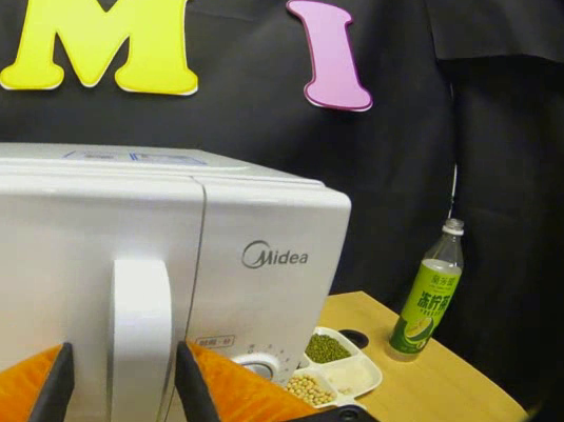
which nearer the spot at pixel (26, 80) vs the vertical door handle near (138, 359):
vertical door handle near (138, 359)
the spot at pixel (246, 395) depth from viewpoint (m):
0.10
range to the spot at pixel (392, 195) (m):
0.74
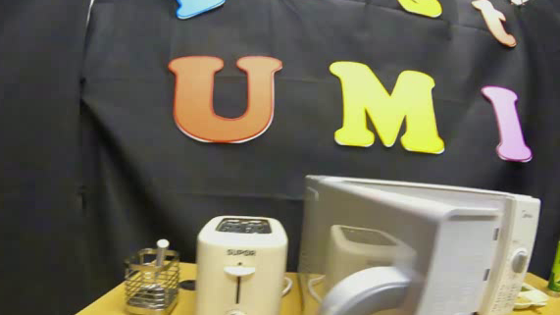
which nearer the spot at pixel (295, 212) vs the cream two-slot toaster near (239, 276):
cream two-slot toaster near (239, 276)
the spot at pixel (280, 90) depth from viewpoint (m):
0.84
range to the spot at pixel (212, 196) (m):
0.77
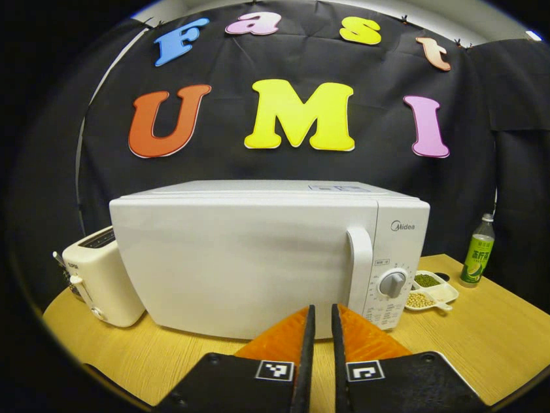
which nearer the vertical door handle near (361, 261) vs the round knob near (393, 283):
vertical door handle
the white microwave oven near (250, 253) depth from viewpoint (m):
0.20
range to the green bottle near (477, 253) (m):
0.28
